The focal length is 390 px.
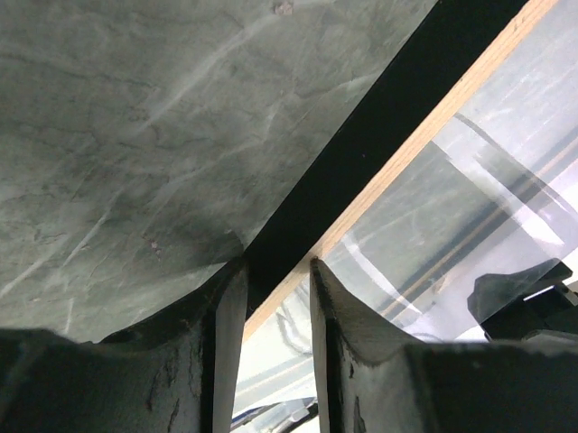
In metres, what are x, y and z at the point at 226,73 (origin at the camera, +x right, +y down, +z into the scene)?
(-0.014, -0.031, 0.085)

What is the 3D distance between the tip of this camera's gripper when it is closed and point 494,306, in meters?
0.309

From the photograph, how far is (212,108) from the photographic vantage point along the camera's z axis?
0.296 ft

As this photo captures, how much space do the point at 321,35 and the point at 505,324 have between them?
0.378 metres

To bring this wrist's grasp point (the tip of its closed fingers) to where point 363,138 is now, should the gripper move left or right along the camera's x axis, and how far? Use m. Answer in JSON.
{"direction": "right", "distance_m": 0.028}

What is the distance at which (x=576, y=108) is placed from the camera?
28.8 cm

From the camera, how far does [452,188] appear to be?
0.850 ft

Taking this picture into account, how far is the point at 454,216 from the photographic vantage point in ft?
1.072

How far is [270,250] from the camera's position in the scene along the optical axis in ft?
0.479

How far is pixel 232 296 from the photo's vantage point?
0.114 metres

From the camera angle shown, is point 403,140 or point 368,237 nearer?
point 403,140

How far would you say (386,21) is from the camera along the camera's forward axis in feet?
0.332

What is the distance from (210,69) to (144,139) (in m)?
0.021

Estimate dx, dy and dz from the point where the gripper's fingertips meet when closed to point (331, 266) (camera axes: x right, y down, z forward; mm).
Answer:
(30, 11, 83)

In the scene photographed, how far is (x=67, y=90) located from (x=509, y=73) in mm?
175

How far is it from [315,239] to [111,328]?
0.261ft

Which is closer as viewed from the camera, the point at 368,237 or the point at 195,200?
the point at 195,200

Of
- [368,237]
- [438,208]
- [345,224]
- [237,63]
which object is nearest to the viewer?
[237,63]

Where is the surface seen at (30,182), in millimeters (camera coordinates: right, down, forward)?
(-52, -7, 78)

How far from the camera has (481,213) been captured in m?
0.379

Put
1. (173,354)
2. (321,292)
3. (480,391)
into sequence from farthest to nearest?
(321,292)
(173,354)
(480,391)

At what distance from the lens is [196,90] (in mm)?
84

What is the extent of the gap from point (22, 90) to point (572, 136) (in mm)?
408

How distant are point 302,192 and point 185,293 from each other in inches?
2.40

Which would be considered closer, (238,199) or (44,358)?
(44,358)

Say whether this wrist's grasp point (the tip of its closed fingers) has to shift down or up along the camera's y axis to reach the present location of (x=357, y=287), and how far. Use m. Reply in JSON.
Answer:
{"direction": "down", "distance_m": 0.039}

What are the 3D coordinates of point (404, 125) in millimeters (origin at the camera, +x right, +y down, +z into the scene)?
(34, -27, 114)
